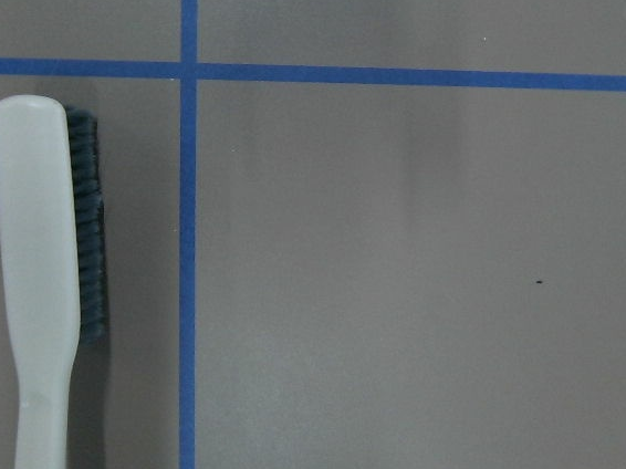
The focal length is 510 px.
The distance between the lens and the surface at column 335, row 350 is thirteen inches.
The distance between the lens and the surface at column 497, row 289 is thirteen inches.
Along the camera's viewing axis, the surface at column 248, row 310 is thirteen inches out.
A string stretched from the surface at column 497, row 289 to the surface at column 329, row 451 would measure six inches.
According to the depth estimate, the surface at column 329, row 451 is thirteen inches from the camera.
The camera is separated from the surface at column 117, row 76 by thirteen inches.
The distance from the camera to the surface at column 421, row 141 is thirteen inches.
